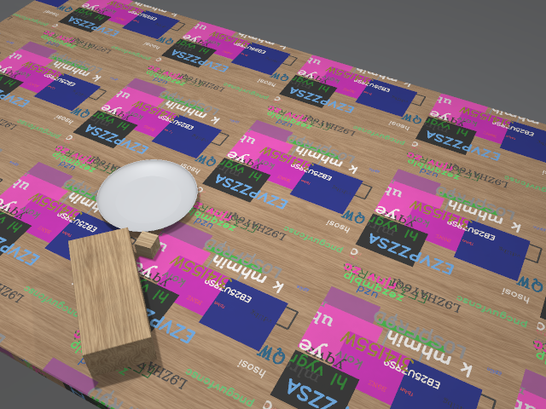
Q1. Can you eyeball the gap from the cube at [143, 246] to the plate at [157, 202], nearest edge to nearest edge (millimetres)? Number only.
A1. 11

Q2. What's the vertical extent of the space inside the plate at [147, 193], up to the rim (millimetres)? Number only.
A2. 16

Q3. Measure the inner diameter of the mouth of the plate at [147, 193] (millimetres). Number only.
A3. 199

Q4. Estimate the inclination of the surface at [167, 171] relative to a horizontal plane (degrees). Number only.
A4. 19

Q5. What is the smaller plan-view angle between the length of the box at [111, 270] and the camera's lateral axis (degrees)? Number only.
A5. 72

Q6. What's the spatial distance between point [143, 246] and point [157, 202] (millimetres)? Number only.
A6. 142

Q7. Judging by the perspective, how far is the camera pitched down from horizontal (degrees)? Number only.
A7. 47

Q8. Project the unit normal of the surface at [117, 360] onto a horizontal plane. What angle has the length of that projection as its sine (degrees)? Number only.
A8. 90

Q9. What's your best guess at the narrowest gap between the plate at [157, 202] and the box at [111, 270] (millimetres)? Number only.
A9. 33

